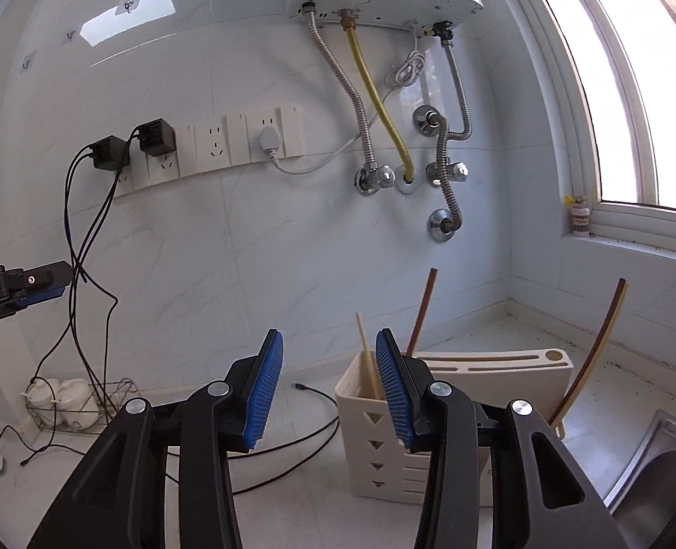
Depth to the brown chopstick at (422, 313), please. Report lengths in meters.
0.262 meters
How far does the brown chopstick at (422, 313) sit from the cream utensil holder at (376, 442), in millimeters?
129 millimeters
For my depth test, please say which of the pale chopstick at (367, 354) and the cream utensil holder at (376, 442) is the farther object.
the pale chopstick
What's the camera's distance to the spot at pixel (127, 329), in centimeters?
40.6 centimeters
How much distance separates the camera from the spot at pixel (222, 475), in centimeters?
4.8 centimeters
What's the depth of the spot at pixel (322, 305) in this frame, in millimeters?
496 millimeters
